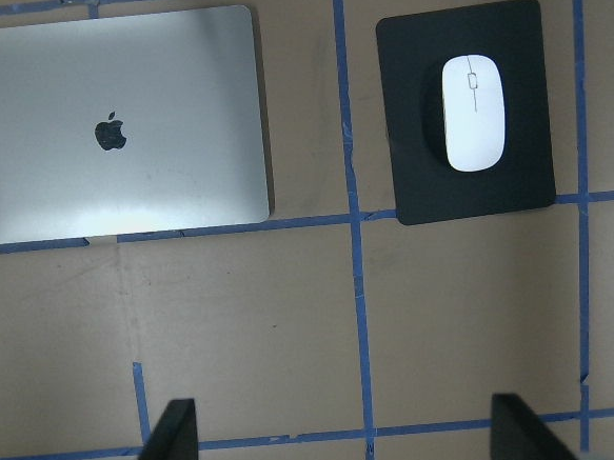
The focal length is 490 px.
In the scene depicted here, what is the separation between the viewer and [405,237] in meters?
0.513

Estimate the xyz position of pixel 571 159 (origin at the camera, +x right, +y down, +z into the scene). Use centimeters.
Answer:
(27.4, -7.3, 50.2)

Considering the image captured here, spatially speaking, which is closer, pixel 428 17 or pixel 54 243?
pixel 428 17

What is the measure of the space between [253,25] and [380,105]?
5.93 inches

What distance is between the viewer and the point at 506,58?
0.489 m

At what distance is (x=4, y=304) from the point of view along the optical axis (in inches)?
20.67

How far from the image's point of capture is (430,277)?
0.518 m

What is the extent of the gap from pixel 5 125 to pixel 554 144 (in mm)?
562

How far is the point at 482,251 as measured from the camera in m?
0.515

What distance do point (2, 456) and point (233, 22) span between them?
53.9cm

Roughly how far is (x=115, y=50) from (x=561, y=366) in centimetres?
57.6

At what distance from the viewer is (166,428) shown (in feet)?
0.412

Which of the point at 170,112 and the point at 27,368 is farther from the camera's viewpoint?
the point at 27,368

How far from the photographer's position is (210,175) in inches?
19.67

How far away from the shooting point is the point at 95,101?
19.32 inches

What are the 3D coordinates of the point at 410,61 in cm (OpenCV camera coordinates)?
(10.4, -17.0, 49.0)

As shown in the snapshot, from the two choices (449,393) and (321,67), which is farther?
(449,393)

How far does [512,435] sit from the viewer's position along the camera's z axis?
0.131 m

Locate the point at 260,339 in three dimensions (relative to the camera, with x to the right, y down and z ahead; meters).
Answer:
(-0.050, 0.119, 0.528)

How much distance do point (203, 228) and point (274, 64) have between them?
18.4 cm

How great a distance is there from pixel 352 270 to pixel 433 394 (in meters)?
0.166
